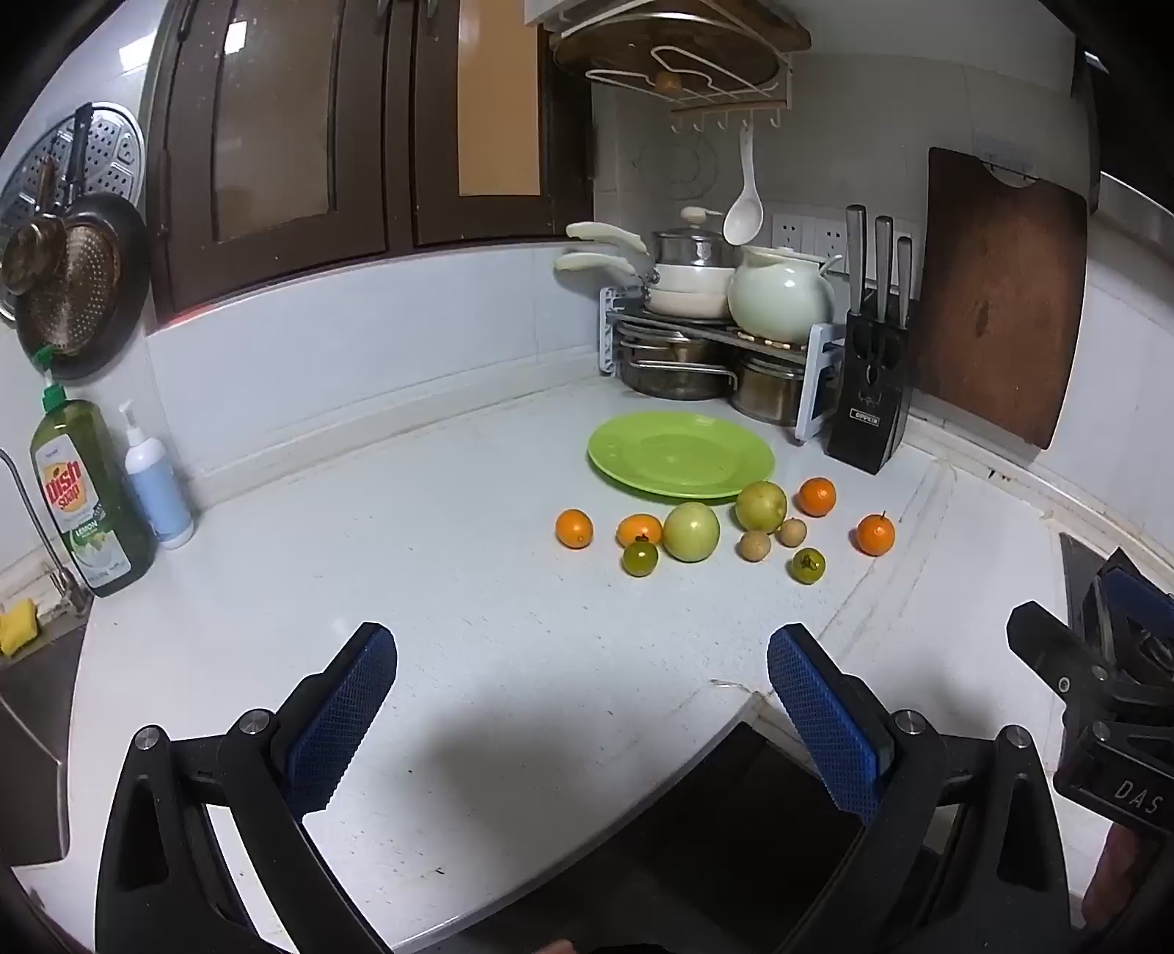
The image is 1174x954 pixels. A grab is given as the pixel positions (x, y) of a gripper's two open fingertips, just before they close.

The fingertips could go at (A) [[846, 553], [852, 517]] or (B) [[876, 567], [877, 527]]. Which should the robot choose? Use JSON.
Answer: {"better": "B", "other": "slips"}

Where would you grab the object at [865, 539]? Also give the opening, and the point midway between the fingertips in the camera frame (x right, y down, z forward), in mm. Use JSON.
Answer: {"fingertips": [[844, 531], [901, 557]], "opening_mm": 66, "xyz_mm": [280, 45, 371]}

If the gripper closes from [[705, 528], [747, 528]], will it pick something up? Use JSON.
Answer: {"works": false, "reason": "misses"}

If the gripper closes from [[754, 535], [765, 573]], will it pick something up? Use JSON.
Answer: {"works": false, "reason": "blocked"}

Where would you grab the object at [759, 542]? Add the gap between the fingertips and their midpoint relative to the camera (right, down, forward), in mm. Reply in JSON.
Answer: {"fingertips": [[729, 551], [776, 552]], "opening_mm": 45, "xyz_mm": [150, 48, 376]}

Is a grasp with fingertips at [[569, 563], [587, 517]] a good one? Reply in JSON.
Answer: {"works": true}

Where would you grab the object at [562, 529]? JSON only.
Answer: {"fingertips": [[549, 536], [601, 538]]}

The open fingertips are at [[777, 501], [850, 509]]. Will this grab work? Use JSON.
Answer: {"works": true}

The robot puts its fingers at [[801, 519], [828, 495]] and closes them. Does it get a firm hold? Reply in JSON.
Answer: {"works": true}

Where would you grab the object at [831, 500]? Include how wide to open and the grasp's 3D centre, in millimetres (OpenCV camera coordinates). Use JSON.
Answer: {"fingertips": [[787, 498], [841, 514]], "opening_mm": 62, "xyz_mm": [243, 9, 428]}

